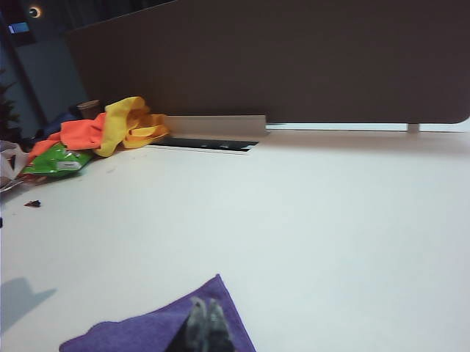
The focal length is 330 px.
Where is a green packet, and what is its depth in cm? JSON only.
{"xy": [55, 162], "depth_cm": 84.1}
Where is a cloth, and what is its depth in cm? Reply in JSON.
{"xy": [147, 331], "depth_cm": 32.8}
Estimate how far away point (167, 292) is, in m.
0.410
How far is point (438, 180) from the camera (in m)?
0.513
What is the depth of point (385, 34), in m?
0.608
